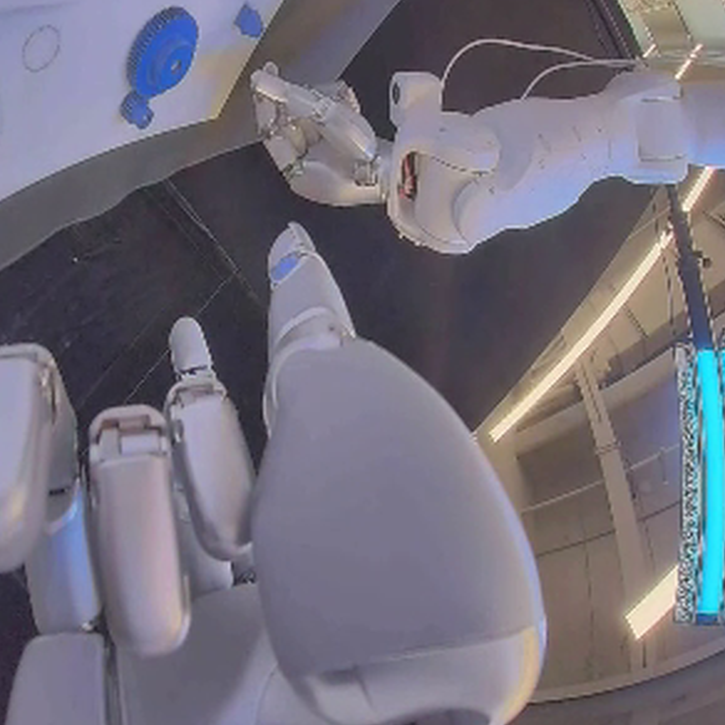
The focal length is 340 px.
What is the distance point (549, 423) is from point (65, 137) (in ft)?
10.34

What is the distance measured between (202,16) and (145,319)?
0.64 m

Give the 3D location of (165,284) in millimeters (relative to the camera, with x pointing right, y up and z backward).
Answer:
(-484, 164, -727)

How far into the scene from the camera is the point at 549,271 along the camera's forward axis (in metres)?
1.18

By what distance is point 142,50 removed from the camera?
0.15m

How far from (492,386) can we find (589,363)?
1.83 metres

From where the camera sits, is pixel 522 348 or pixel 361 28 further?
pixel 522 348

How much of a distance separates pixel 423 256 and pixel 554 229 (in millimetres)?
524

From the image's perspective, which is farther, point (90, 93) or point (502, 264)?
point (502, 264)

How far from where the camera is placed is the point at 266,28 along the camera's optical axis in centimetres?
28.7

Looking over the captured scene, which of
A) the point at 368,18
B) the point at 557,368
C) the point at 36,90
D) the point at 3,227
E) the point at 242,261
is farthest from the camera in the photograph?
the point at 557,368

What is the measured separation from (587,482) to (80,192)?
126.71 inches

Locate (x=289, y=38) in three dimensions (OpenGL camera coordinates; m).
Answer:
(-0.074, 0.330, -0.344)

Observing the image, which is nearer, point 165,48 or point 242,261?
point 165,48

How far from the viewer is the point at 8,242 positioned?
153 mm

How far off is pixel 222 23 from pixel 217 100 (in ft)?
0.36

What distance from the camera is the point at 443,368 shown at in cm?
127.0

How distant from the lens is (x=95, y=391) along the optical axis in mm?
564

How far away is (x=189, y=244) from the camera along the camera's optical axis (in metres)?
0.80

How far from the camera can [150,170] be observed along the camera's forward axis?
296mm

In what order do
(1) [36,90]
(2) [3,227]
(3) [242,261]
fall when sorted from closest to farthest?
(1) [36,90] → (2) [3,227] → (3) [242,261]

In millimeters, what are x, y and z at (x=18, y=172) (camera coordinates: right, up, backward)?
(-215, 107, -127)

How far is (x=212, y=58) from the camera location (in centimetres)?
25.0
